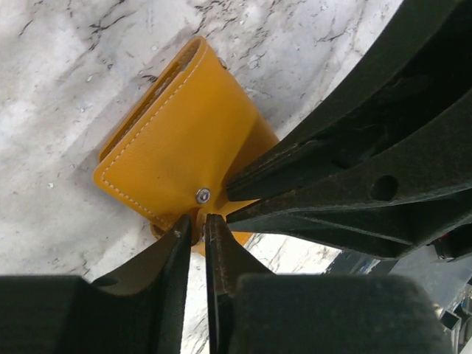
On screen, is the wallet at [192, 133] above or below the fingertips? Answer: above
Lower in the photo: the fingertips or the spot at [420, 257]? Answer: the spot at [420, 257]
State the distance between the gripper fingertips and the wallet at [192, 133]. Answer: 4.0cm
